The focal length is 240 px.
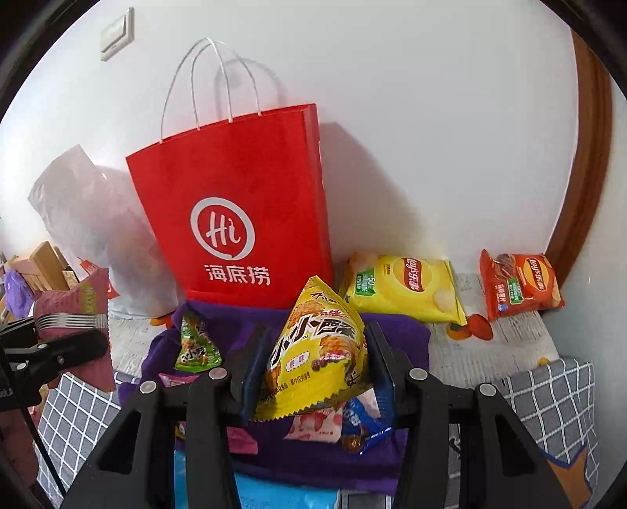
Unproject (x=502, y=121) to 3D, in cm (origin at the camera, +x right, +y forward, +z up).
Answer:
(26.3, 22.1, 20.7)

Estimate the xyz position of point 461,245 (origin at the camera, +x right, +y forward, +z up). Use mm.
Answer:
(242, 360, 37)

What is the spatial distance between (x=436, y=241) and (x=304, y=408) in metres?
0.363

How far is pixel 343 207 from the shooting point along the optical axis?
346 millimetres

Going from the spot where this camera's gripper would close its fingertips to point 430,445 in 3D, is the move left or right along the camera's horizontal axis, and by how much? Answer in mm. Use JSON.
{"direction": "right", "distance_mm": 28}

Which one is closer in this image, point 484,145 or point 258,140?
point 258,140

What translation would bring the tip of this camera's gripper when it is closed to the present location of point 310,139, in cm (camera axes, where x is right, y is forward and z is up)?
(-0.8, 5.9, 14.6)

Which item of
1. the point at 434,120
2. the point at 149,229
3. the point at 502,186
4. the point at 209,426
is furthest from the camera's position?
the point at 149,229

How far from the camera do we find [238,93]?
0.245m

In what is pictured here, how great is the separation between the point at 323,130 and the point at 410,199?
156mm

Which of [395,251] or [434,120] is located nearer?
[434,120]

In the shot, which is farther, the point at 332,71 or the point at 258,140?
the point at 332,71

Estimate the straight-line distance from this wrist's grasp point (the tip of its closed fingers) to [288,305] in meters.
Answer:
0.188

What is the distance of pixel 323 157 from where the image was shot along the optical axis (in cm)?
30.1

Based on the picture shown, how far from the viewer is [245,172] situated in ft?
0.679

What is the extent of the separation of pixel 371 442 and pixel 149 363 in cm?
28.5

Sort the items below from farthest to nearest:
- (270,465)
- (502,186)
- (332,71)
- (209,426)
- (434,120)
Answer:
(502,186) > (434,120) > (332,71) > (270,465) > (209,426)

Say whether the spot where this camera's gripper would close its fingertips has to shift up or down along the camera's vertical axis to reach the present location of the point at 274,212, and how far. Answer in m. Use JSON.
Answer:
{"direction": "up", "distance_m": 0.090}

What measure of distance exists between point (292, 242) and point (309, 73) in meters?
0.215

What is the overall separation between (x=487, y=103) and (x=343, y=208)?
0.898ft

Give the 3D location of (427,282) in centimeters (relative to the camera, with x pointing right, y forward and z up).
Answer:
(15.7, 32.5, -2.2)

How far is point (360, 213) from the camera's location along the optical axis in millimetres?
349

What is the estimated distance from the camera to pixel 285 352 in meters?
0.087

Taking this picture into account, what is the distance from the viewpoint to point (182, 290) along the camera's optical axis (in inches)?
14.35

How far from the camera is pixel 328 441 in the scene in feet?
0.580

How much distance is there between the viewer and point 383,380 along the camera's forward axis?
77 millimetres

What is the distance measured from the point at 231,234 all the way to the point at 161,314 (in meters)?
0.234
